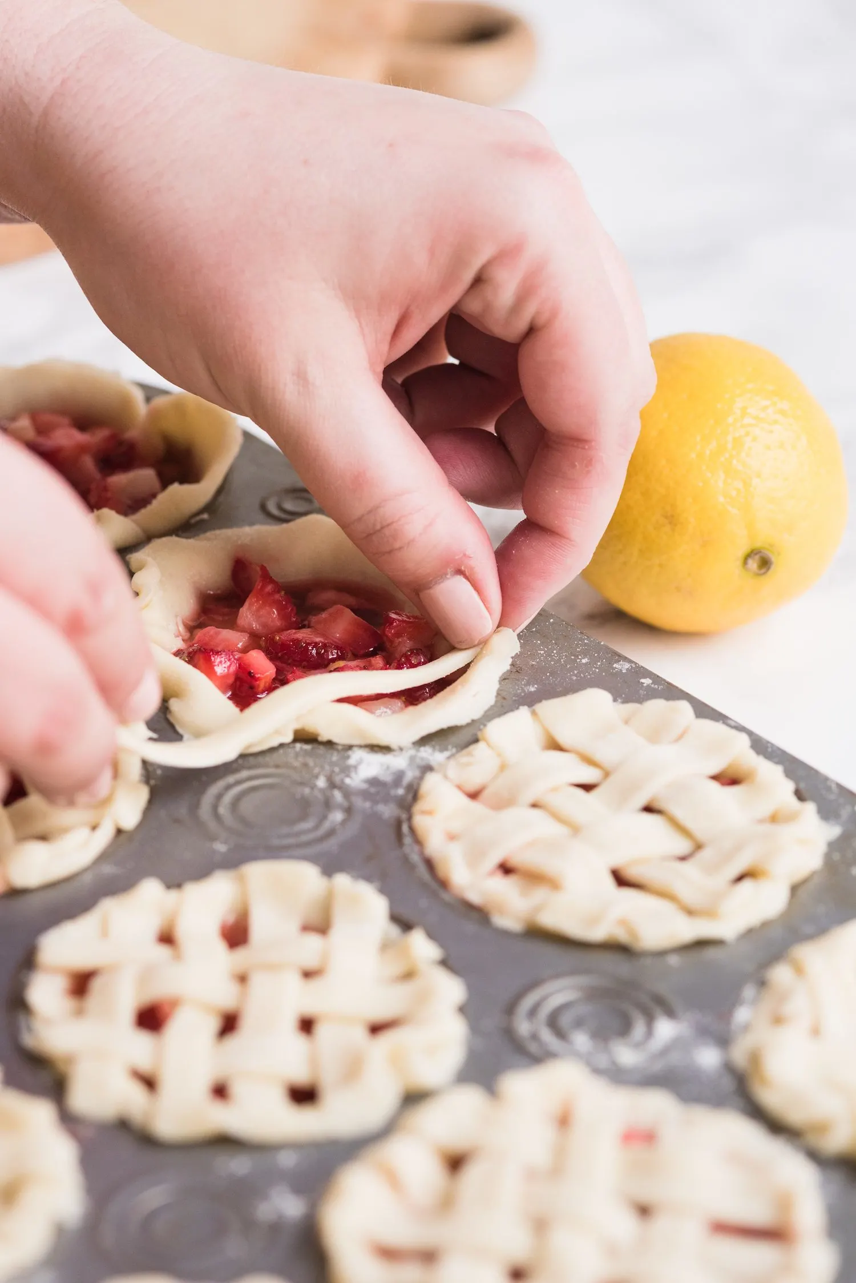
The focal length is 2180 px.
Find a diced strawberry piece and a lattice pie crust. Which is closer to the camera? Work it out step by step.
Diced strawberry piece: at (303, 650), depth ~ 45.9 cm
Lattice pie crust: at (245, 1006), depth ~ 37.7 cm
Compare the depths: 37.7 < 45.9
Answer: lattice pie crust
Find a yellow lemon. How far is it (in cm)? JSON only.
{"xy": [723, 490], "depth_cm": 49.4}
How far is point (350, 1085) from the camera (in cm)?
36.3
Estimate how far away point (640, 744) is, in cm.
43.2
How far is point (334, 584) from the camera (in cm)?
49.2
